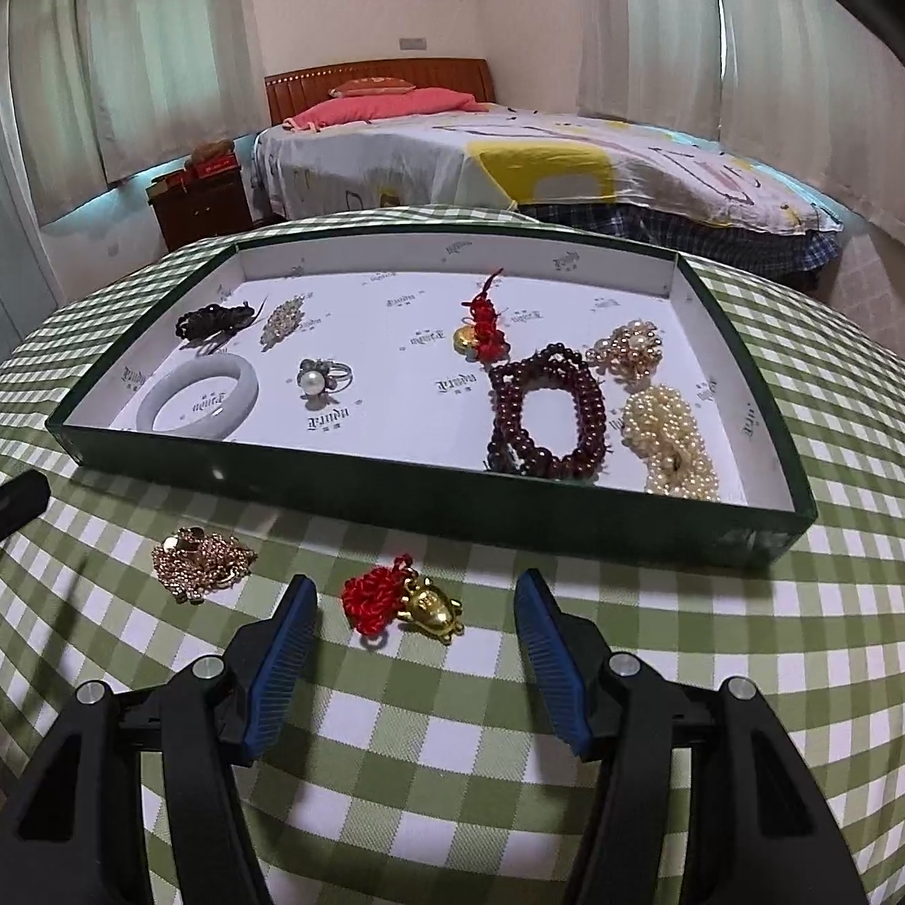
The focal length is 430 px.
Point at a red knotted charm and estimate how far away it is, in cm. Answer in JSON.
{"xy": [371, 598], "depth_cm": 11.8}
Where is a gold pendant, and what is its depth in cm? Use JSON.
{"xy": [425, 604], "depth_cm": 11.8}
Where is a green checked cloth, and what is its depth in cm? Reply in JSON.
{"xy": [418, 774], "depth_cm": 9.2}
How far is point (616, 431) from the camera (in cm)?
15.8
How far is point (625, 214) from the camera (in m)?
0.450
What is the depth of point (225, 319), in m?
0.237
